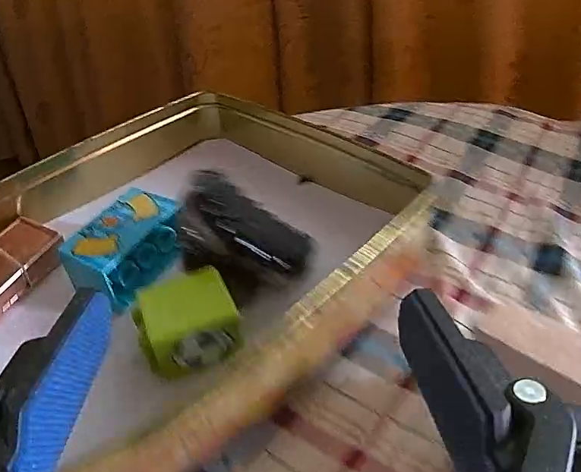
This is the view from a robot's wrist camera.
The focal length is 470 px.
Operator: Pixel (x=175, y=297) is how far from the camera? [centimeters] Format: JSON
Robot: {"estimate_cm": 19.6}
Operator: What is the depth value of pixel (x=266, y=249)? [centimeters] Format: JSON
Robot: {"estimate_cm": 21.7}
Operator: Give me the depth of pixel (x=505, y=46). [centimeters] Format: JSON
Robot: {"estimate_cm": 54.8}
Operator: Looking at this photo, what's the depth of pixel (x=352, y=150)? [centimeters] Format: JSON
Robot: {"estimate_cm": 27.2}
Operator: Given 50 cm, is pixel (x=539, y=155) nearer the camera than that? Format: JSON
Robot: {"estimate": true}
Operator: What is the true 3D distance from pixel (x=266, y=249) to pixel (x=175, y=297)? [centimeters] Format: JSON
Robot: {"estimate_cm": 4.8}
